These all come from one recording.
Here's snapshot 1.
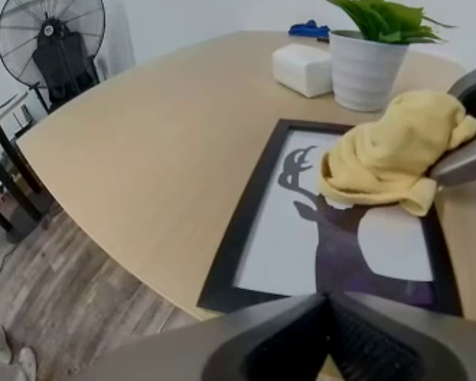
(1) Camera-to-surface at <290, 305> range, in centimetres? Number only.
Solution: 9.1
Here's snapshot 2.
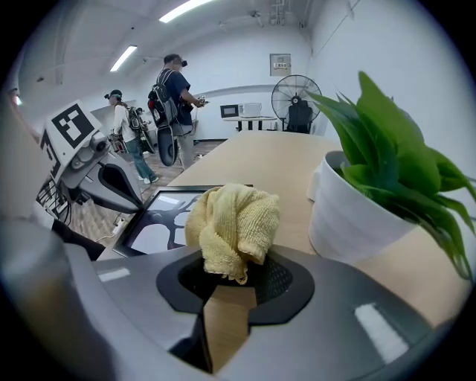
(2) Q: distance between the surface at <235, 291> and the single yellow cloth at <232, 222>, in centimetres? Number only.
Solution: 7.5
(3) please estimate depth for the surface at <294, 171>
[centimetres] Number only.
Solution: 25.5
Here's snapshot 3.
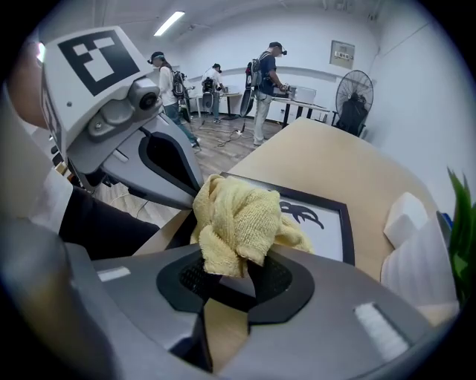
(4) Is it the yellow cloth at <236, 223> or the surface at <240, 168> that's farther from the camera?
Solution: surface at <240, 168>
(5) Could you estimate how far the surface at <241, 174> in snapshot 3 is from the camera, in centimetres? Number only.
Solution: 19.8
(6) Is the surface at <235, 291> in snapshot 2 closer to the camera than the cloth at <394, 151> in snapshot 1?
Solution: yes
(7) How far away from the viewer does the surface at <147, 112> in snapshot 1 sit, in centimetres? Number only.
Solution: 35.5
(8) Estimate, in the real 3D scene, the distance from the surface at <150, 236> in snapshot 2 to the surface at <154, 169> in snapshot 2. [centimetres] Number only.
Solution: 254.0
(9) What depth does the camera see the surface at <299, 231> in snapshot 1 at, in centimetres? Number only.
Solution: 13.7
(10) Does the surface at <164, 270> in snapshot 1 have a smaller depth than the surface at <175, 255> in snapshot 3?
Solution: no
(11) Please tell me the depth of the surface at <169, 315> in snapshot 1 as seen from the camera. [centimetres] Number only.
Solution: 85.8
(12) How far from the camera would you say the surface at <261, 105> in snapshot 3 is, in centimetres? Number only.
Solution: 148.6
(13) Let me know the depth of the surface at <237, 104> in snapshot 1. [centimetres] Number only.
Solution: 31.4
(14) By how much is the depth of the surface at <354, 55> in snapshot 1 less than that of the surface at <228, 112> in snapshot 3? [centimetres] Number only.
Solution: 303.8
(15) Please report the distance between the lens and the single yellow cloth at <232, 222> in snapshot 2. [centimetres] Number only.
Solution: 7.5
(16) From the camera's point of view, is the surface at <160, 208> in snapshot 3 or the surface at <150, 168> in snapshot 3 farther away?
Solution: surface at <160, 208> in snapshot 3
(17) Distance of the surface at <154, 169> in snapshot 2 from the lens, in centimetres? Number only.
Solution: 204.0
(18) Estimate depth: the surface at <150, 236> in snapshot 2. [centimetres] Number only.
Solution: 12.7
